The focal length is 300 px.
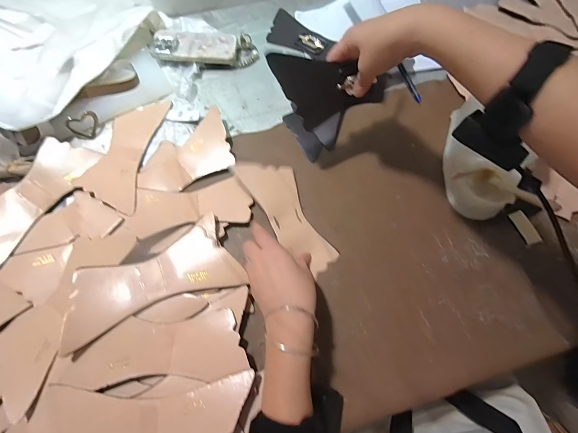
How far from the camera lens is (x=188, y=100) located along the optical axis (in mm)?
547

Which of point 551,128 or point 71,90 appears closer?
point 551,128

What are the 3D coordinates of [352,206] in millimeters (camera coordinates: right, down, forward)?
(100, -16, 470)

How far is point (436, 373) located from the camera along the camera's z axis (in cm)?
37.7

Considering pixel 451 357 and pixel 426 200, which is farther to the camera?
pixel 426 200

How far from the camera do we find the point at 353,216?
18.25 inches

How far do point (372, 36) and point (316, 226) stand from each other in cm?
25.3

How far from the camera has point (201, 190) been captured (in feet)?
1.55

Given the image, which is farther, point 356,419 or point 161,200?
point 161,200

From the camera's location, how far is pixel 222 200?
0.46 meters

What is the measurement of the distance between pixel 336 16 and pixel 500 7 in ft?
1.17

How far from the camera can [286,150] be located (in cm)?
51.1

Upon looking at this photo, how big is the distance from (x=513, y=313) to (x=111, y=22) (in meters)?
0.78

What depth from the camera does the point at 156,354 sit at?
370 mm

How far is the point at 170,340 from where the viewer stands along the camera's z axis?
37.1 centimetres

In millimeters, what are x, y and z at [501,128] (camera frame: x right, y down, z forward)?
(196, -81, 277)

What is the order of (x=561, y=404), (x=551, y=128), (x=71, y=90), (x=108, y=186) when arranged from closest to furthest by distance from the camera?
(x=551, y=128)
(x=108, y=186)
(x=71, y=90)
(x=561, y=404)

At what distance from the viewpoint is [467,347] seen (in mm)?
388

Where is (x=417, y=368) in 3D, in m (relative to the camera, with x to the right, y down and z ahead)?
(0.162, 0.192, 0.380)

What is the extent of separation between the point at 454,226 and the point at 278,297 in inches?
11.90

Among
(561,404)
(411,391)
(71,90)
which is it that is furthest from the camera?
(561,404)

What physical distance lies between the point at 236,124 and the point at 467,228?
0.41 metres

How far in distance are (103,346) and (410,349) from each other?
1.260 feet
